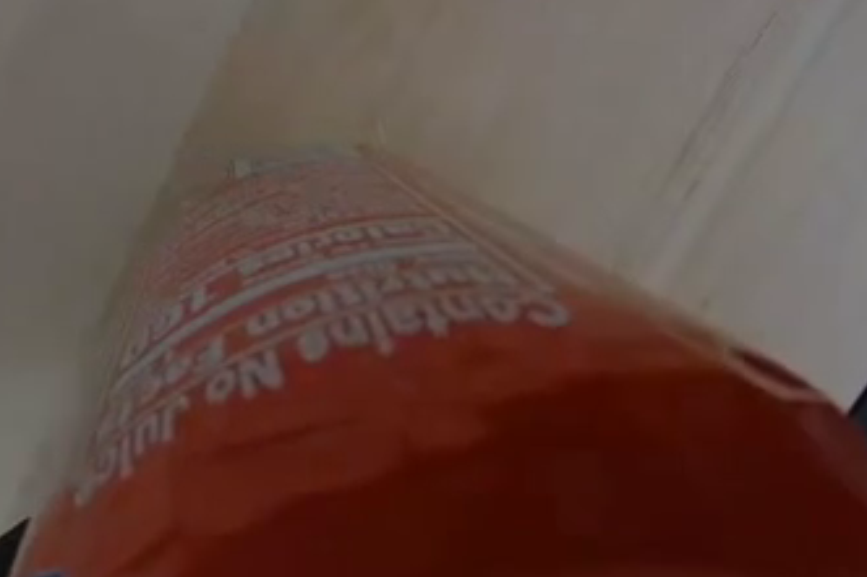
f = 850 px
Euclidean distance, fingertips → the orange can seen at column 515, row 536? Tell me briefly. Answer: Around 6.4cm, I'd say.
